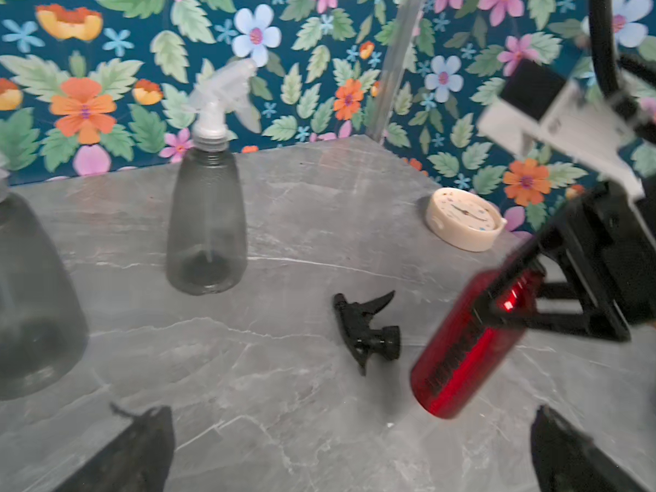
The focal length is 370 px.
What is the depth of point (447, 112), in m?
0.762
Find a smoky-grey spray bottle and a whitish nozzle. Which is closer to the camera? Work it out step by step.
Smoky-grey spray bottle: pixel (11, 322), depth ≈ 26.4 cm
Whitish nozzle: pixel (219, 96), depth ≈ 31.8 cm
Depths: 26.4 < 31.8
Closer to the camera: smoky-grey spray bottle
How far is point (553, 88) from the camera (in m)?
0.190
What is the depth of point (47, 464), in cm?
24.5
